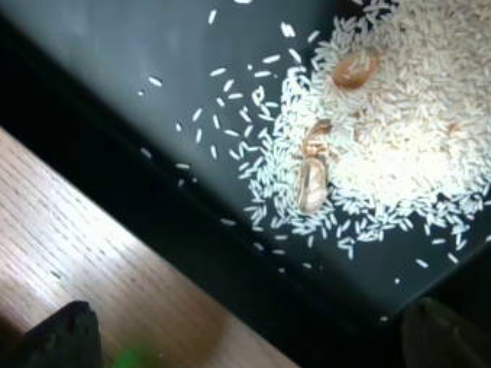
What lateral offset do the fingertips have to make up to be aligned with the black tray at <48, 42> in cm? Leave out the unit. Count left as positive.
8.7
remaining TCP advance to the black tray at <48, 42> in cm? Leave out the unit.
13.6
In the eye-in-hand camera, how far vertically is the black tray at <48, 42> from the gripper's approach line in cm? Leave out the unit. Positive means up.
2.7
